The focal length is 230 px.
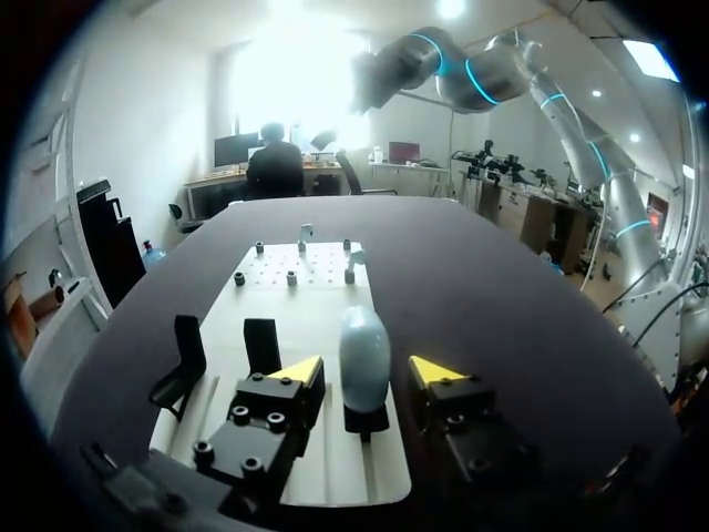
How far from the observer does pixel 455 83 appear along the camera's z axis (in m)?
0.28

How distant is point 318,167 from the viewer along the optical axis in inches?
73.65

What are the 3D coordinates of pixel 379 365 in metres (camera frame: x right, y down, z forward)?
(0.006, 0.040, 0.095)

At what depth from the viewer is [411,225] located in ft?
1.41

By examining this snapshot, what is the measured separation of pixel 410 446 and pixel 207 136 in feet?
10.59

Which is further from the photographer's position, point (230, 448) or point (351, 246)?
point (351, 246)

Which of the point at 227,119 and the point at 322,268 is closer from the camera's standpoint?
the point at 322,268

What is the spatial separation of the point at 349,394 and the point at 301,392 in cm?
2.6

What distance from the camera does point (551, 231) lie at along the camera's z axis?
144.7 cm

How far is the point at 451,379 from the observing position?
3.29 inches

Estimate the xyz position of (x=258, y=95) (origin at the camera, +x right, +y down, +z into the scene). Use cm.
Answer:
(-127.6, -210.1, 198.6)

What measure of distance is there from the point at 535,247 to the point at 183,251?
209.8 cm

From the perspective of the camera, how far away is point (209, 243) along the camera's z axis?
34.3cm

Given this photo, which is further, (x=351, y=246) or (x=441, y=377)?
(x=351, y=246)

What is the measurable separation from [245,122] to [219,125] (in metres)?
0.36

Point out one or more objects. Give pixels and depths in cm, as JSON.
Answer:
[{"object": "case", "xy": [363, 337], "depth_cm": 9.5}]

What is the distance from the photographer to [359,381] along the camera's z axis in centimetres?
9.2

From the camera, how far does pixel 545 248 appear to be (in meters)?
1.53
